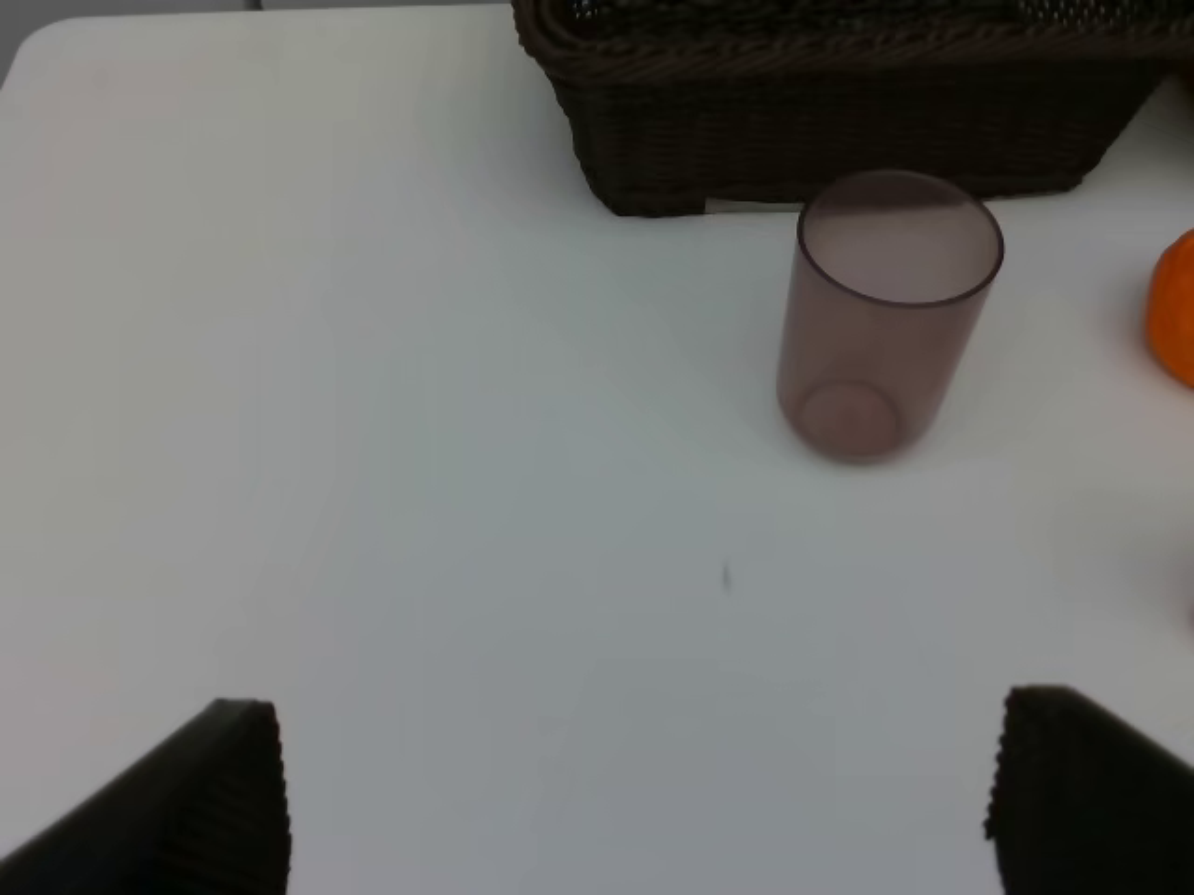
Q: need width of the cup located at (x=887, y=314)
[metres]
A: 0.065 metres
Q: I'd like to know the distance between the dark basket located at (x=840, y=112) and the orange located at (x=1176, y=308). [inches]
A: 6.2 inches
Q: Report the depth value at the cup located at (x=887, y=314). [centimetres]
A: 37.4 centimetres
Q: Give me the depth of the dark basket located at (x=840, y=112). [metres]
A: 0.482 metres
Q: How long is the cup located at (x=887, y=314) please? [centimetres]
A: 11.0 centimetres
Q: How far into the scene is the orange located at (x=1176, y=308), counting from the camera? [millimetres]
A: 464 millimetres
